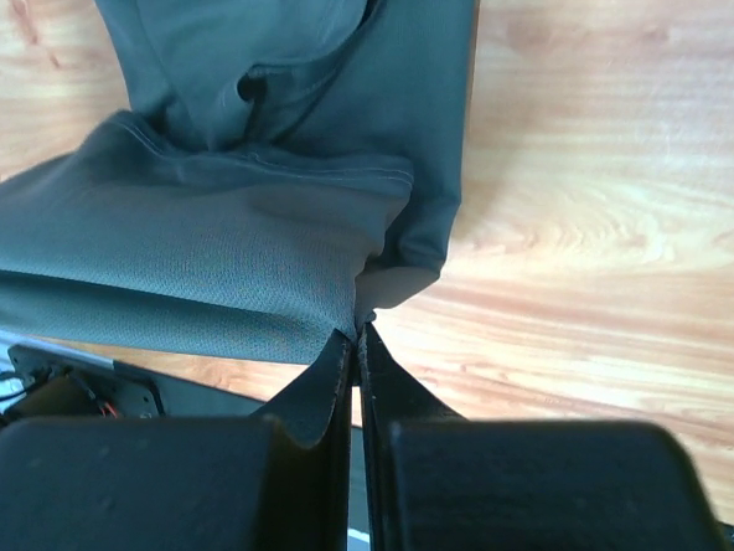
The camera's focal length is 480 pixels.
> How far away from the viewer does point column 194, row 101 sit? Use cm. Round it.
27
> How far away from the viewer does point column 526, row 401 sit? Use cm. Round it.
30
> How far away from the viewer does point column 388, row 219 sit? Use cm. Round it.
21
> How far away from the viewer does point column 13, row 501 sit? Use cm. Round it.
3
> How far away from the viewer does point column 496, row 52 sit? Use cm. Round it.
22
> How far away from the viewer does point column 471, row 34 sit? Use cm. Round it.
21
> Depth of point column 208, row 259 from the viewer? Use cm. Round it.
16
